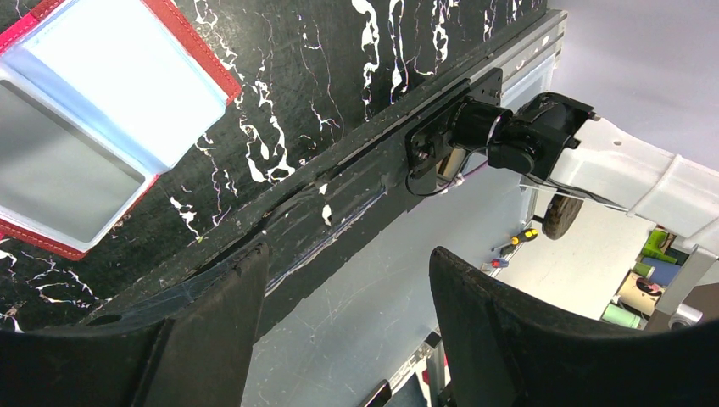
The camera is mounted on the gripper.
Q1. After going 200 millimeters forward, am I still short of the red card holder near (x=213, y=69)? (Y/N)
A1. N.

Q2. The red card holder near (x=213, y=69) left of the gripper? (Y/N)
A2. Y.

